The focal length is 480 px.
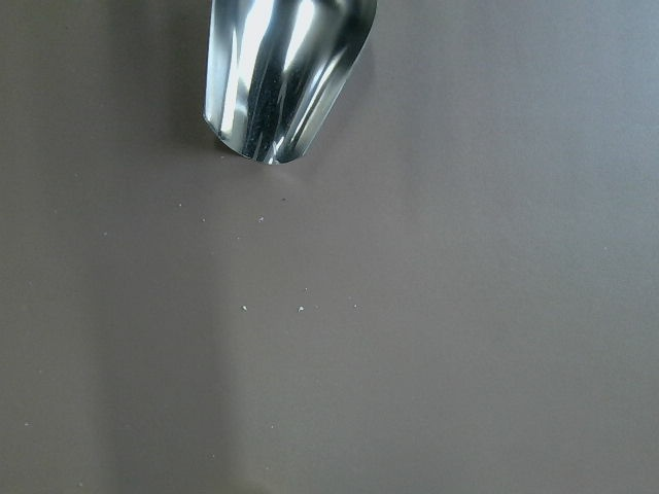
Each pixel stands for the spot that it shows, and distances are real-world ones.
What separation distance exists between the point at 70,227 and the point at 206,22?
0.545ft

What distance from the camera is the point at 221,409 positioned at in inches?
13.20

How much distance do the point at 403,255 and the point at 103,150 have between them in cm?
21.6

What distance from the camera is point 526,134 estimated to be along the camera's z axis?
1.091 ft

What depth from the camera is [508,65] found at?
32.9 centimetres

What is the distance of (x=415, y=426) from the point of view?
343 mm

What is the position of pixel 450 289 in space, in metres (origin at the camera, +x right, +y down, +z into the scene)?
(0.085, 0.031, 0.337)

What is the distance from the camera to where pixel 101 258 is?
0.33 meters

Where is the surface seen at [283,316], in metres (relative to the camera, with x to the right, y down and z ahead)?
(-0.033, 0.050, 0.333)

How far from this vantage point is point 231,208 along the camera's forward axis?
32.7 cm

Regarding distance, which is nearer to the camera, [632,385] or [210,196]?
[210,196]

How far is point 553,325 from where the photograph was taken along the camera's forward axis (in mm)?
342

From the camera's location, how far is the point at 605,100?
0.33m

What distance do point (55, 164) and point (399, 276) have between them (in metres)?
0.25

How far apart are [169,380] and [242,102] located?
196mm

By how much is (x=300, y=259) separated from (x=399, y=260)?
0.227 ft

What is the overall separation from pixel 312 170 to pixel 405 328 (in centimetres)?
12.9

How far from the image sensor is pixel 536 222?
337 millimetres

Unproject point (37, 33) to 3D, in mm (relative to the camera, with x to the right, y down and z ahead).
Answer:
(-194, -140, 313)
